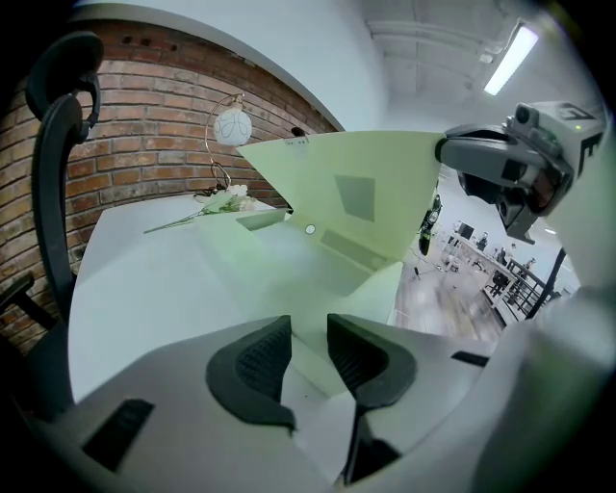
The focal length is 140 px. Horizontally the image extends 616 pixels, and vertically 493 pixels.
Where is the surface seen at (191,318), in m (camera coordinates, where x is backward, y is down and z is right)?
(-0.128, 0.082, -0.133)

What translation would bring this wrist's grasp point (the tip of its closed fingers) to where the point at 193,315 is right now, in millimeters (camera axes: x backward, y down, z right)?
(-22, 27, -140)

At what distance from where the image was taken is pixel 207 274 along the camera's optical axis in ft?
0.62

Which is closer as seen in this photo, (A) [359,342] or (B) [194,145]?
(A) [359,342]

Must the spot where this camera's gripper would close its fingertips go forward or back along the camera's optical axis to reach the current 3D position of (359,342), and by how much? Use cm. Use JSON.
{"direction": "back", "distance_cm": 4.1}

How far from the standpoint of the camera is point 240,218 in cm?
25.0

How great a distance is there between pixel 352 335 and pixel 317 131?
4.652 feet

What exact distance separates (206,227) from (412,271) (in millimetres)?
2725

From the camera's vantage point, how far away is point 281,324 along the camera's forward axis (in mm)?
95

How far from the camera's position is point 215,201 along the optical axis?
1.047ft

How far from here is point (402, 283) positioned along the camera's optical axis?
1.74 m

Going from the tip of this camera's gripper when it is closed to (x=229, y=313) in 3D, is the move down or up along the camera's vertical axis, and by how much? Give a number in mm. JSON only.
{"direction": "down", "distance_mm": 26}

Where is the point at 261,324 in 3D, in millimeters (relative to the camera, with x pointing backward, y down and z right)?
(-92, 56, -33)

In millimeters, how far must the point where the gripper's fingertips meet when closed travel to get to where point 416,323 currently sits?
1689

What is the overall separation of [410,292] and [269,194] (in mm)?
1956

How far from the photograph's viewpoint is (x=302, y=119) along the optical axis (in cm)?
86.3

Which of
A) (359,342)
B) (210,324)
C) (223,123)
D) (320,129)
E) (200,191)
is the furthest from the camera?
(320,129)

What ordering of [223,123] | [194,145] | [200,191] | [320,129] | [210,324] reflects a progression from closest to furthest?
[210,324]
[223,123]
[194,145]
[200,191]
[320,129]

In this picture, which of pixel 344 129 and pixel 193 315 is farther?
pixel 344 129

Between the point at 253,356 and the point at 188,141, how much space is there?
767 mm

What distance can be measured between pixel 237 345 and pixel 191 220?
38.4 centimetres

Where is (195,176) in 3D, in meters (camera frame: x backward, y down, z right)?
(-0.523, -0.313, -0.508)

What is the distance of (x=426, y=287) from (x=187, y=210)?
103.17 inches

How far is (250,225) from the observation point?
0.27 meters

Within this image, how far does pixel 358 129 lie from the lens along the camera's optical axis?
1.37 metres

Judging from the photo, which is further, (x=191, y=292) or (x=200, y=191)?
(x=200, y=191)

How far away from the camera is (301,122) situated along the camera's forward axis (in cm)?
87.1
